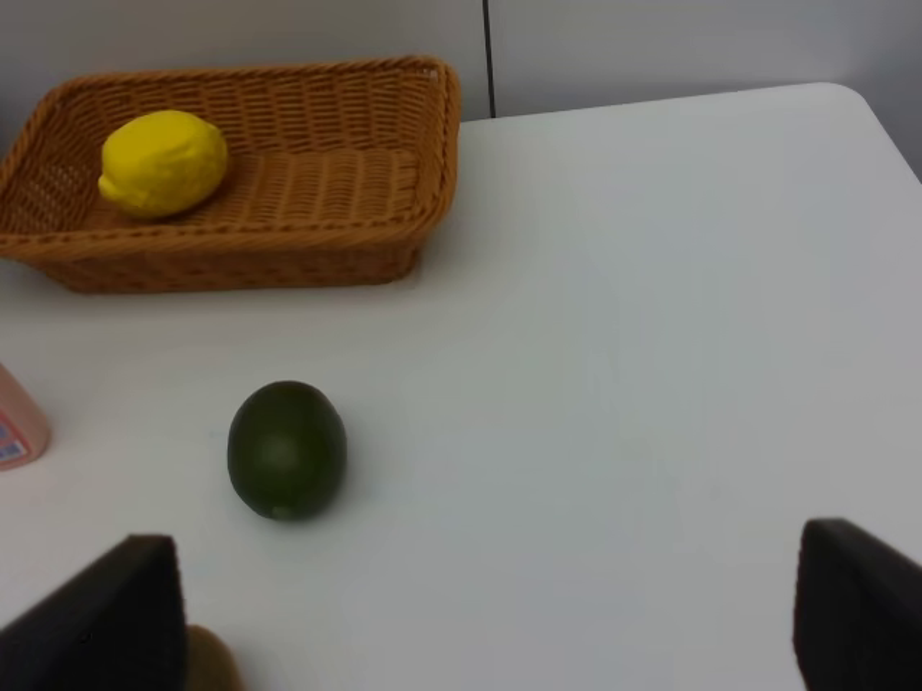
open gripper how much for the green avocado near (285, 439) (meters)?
0.06 meters
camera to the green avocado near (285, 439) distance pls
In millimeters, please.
411 millimeters
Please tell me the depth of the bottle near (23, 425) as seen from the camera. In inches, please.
18 inches
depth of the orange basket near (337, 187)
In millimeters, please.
624 millimeters
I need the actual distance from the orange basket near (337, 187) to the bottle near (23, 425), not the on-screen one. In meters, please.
0.27 meters
